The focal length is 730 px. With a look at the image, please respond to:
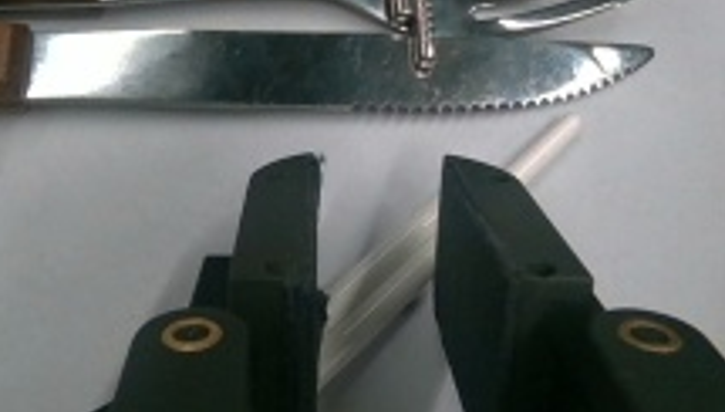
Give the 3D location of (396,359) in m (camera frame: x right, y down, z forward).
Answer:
(0.005, 0.023, 0.111)

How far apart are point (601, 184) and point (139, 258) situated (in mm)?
76

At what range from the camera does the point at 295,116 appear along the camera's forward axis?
122 mm

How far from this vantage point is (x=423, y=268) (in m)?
0.116

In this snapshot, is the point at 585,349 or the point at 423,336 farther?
the point at 423,336

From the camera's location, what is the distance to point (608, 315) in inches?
2.91

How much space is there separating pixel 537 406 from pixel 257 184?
0.042 metres

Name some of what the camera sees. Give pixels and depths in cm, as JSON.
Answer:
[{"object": "knife", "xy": [308, 69], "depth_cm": 12.2}]

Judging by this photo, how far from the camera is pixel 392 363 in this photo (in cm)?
11.1

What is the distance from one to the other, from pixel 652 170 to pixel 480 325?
0.062 m

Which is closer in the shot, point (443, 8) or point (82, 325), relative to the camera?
point (82, 325)

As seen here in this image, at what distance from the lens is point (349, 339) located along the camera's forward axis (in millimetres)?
111

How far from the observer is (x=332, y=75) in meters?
0.122

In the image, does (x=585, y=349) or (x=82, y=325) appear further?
(x=82, y=325)

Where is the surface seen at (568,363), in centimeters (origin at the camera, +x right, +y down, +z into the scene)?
(2.0, 1.5, 7.3)

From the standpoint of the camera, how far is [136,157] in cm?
11.6

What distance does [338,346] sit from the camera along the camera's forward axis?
111 millimetres

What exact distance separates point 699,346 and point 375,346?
0.051 m
